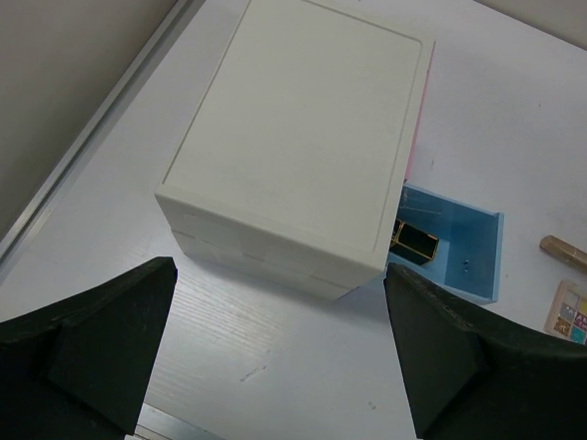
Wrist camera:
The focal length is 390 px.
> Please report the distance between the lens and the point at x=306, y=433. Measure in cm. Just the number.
37.6
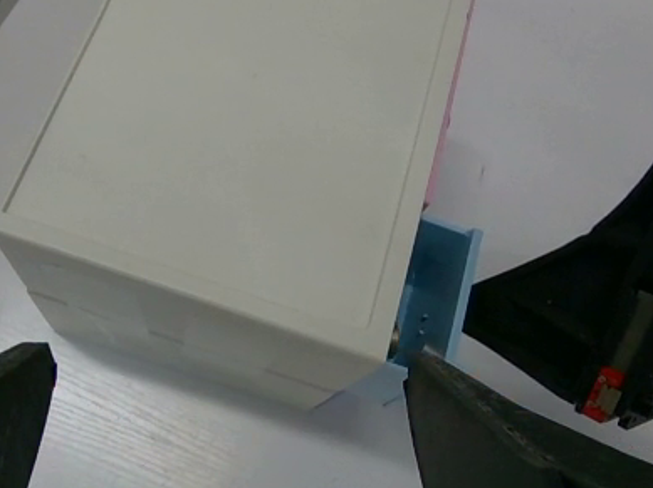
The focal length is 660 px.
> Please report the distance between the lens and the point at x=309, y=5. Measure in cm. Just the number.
32.3
